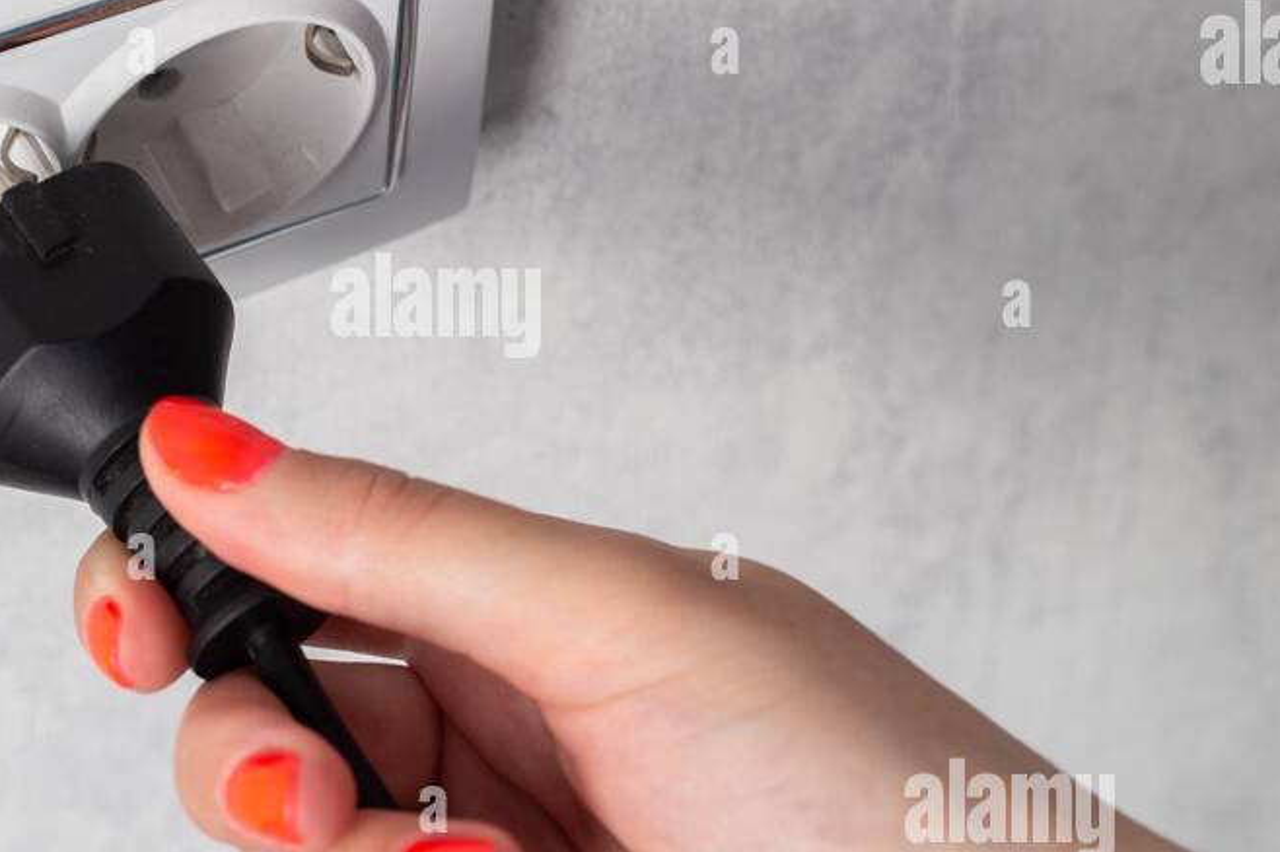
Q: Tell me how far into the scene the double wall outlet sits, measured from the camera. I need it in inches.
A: roughly 19.8 in
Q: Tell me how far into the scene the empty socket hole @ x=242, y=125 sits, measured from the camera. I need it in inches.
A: roughly 21.8 in
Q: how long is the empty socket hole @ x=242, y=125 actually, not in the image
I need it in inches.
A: roughly 1.7 in
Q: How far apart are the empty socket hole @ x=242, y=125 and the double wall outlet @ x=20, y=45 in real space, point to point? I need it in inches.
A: roughly 2.3 in
